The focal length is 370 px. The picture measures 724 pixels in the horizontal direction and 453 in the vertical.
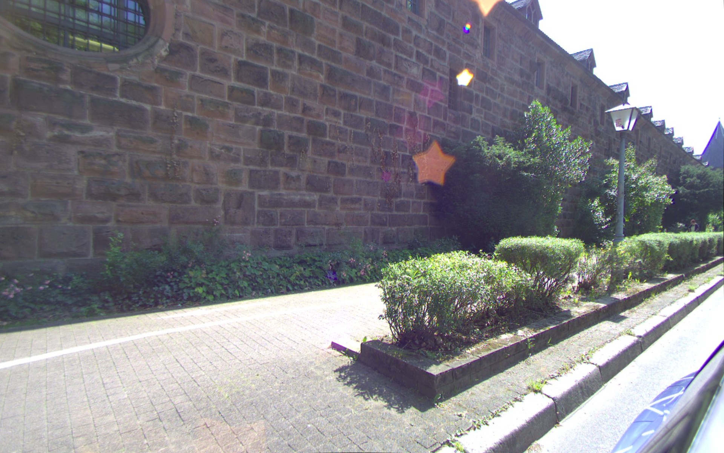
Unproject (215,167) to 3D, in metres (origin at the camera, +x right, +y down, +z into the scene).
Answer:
(-2.66, -0.99, 7.04)

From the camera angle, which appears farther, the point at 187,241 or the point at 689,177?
the point at 689,177

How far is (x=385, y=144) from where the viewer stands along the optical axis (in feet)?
32.6

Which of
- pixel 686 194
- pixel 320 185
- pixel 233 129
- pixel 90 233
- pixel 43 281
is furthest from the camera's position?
pixel 686 194

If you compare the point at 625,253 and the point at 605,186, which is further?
the point at 605,186

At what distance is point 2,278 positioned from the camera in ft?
15.3

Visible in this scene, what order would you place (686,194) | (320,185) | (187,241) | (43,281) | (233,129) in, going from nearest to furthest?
(43,281) → (187,241) → (233,129) → (320,185) → (686,194)

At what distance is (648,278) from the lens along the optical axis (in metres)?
7.59

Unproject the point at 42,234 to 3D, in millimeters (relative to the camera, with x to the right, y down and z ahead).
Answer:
(-4562, 181, 5419)

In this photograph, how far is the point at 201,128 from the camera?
677cm

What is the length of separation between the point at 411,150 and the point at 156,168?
6.67 m

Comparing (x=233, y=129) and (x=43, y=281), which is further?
(x=233, y=129)

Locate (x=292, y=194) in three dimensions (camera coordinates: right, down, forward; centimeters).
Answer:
(-142, -59, 815)

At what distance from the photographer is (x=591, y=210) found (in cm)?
1670

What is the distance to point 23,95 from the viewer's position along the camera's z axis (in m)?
5.21

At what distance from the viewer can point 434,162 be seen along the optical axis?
11.3 meters

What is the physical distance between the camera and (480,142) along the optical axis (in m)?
10.7

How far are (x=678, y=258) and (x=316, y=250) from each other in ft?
28.7

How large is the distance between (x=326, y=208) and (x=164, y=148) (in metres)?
3.58

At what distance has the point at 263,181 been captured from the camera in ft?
25.1

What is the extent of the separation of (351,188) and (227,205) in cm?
313

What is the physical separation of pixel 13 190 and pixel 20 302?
1632 millimetres

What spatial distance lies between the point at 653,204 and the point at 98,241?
86.4 ft
